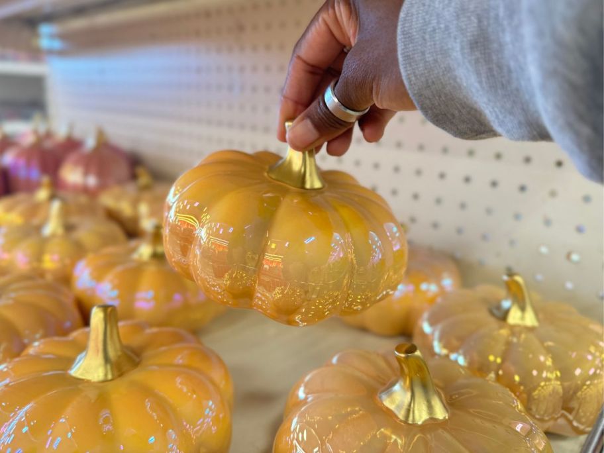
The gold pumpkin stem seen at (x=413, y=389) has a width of 3.4 cm.
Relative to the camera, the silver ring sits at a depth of 40.4 cm.
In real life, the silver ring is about 2.4 cm long.
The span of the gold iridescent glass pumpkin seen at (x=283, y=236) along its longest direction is 14.8 cm.
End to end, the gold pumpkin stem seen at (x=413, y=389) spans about 4.9 cm.
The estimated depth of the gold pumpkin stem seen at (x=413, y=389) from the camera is 42.6 cm.
